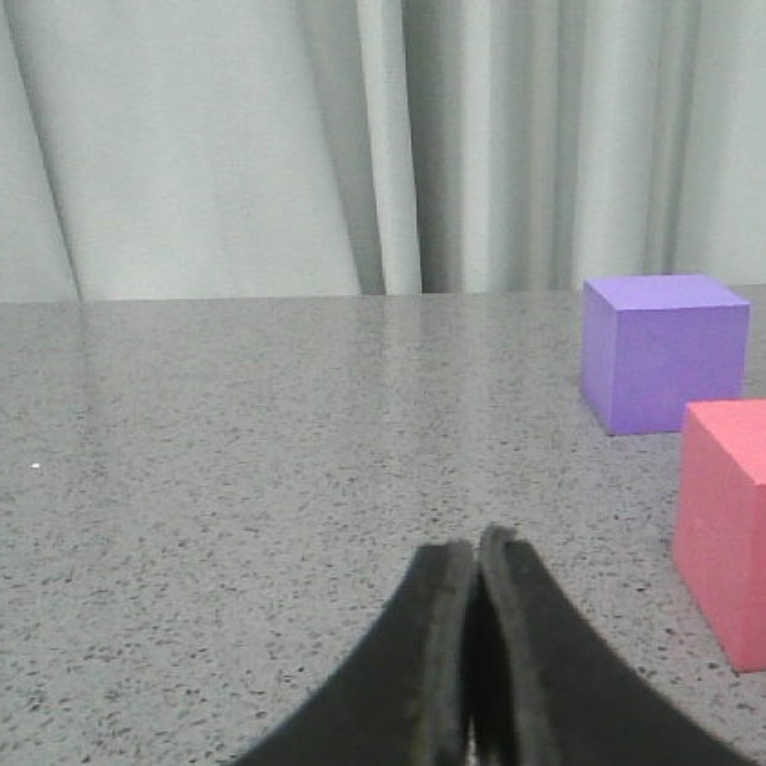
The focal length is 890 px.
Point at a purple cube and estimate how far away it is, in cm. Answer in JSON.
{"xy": [665, 335], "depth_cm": 39.1}
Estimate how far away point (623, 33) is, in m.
0.608
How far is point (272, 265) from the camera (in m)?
0.641
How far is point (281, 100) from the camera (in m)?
0.602
